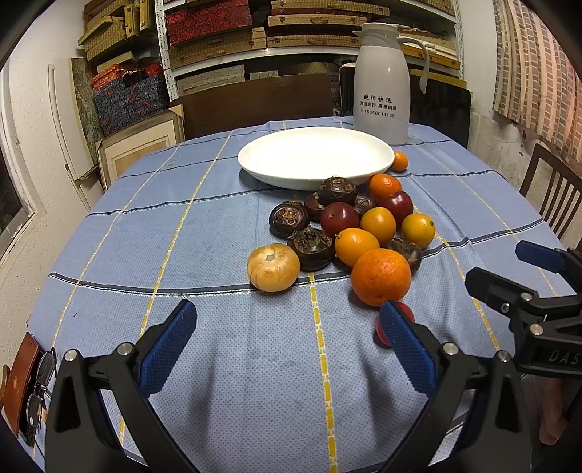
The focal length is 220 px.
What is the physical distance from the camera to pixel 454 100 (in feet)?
3.329

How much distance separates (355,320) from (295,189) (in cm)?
20.4

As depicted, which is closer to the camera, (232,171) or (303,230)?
(303,230)

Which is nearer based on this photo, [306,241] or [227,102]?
[306,241]

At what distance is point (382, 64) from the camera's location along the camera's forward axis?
328mm

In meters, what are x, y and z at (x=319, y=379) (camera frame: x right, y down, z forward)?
(0.022, 0.095, 0.129)

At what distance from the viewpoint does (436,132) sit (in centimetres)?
48.7

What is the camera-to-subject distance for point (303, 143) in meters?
0.427

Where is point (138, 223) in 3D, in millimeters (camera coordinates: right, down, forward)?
(-232, -24, 292)

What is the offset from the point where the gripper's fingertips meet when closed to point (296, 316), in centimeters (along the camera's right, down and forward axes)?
(0.7, 2.6, 3.9)

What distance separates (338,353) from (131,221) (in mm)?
350

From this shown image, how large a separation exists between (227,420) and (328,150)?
43.3cm

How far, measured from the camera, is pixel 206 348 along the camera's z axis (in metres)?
0.152

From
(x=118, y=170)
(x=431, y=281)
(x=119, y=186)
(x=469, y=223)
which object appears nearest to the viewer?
(x=431, y=281)

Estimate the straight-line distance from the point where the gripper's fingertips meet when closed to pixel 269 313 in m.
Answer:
0.052

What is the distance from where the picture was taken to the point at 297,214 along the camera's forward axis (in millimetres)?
231

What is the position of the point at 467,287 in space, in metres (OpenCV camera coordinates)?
(0.113, 0.030, 0.104)

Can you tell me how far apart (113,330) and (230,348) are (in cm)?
13.2

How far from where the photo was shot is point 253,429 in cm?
10.4

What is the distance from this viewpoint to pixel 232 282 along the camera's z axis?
0.655 feet

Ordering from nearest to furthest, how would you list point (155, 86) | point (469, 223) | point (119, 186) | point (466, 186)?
1. point (469, 223)
2. point (466, 186)
3. point (119, 186)
4. point (155, 86)

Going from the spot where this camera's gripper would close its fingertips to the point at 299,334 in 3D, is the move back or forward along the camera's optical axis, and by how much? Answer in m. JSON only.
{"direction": "forward", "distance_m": 0.027}

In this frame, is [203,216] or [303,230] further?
[203,216]

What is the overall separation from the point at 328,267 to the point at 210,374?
0.450 feet

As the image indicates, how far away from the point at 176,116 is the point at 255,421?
1.301 metres

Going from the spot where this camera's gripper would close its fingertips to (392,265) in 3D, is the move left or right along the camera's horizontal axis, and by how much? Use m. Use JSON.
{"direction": "right", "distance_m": 0.073}

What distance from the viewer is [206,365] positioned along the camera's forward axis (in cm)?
14.1
